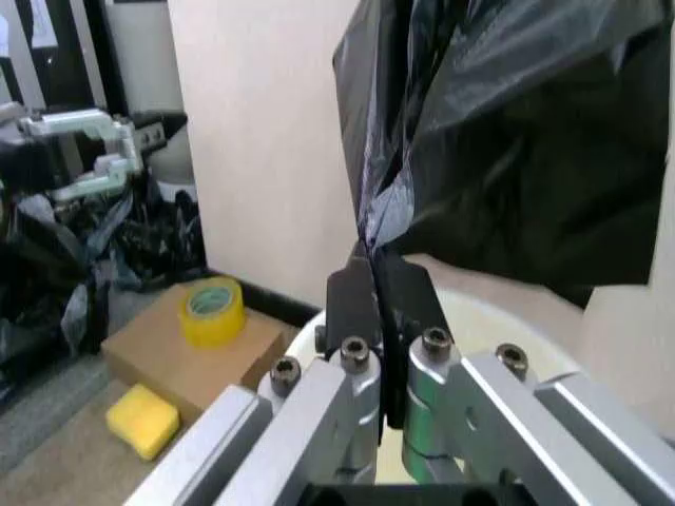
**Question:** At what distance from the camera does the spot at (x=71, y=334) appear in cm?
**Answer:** 65.2 centimetres

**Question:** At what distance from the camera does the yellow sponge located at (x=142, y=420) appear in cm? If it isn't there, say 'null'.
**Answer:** 56.3 centimetres

